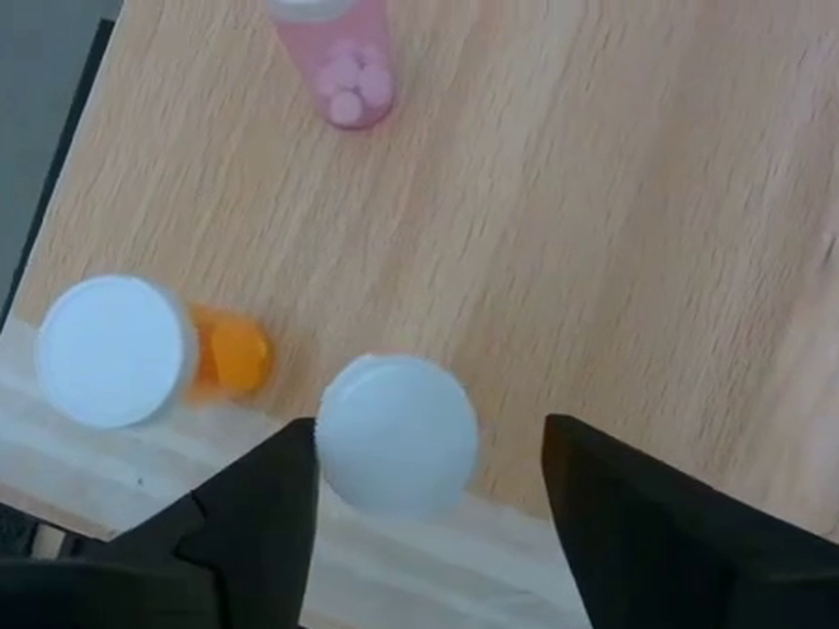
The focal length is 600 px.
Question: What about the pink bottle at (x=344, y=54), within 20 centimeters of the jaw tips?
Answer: yes

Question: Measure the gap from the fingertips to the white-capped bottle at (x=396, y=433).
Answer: That's about 1.9 centimeters.

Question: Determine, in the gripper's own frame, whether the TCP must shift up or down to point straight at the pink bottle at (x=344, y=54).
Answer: The gripper should go up.

